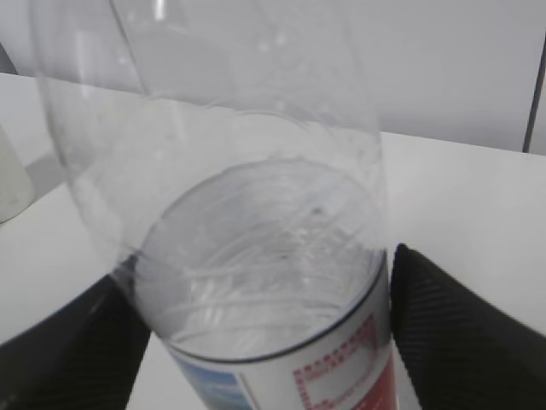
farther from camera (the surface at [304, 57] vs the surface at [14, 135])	the surface at [14, 135]
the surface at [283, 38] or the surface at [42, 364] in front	the surface at [42, 364]
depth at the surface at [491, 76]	30cm
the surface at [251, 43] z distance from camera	35cm
